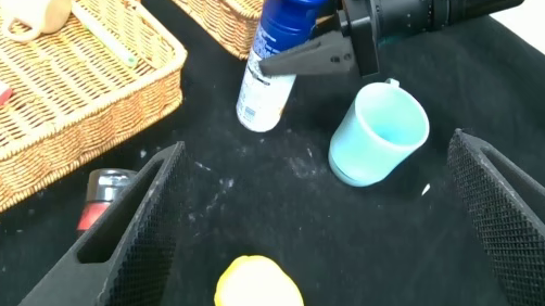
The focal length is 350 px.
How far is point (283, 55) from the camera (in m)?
0.278
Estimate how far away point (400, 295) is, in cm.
34.2
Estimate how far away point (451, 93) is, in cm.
53.5
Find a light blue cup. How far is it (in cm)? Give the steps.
Position in the image: (356, 160)
Edge pixels: (332, 169), (413, 98)
Span in pixels = sqrt((413 - 332)**2 + (169 - 98)**2) = 108 px
Real span ~ 11.2 cm
Distance = focal length * real span / span in pixels = 350 * 11.2 / 108 = 36.3 cm
